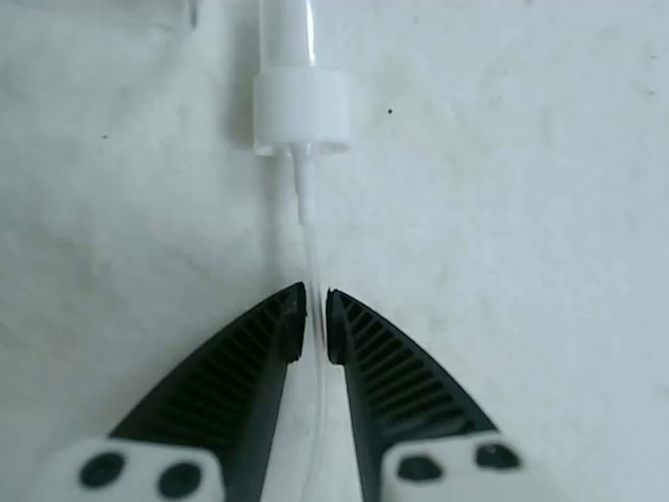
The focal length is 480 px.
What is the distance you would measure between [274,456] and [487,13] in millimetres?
149

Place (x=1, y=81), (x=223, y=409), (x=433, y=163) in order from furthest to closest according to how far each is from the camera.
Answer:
(x=433, y=163), (x=1, y=81), (x=223, y=409)

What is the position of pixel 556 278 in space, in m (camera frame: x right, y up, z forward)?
(0.074, -0.009, 0.158)

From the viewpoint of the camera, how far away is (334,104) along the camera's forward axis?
0.12 meters

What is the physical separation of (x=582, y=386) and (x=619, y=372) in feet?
0.05

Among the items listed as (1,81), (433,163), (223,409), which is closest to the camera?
(223,409)

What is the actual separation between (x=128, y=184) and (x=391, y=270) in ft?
0.25

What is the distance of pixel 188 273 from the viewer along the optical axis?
13.0cm

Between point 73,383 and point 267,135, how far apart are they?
8.1 cm

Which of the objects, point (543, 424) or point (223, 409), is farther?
point (543, 424)

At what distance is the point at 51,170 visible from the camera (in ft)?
0.40

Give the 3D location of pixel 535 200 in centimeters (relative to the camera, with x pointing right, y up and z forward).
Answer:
(6.6, 1.7, 15.5)

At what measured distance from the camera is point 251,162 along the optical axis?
132 mm

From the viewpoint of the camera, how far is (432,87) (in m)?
0.14

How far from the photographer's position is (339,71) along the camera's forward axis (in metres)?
0.12

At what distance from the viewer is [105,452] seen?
2.99 inches

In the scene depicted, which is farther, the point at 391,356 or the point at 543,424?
the point at 543,424

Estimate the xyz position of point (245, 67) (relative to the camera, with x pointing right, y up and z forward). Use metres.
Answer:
(-0.024, 0.050, 0.130)

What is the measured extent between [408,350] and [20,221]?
10.0 cm

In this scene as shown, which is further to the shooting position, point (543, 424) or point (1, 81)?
point (543, 424)

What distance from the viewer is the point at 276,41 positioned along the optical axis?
129 millimetres

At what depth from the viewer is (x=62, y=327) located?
12.4cm

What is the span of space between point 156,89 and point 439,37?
0.271ft
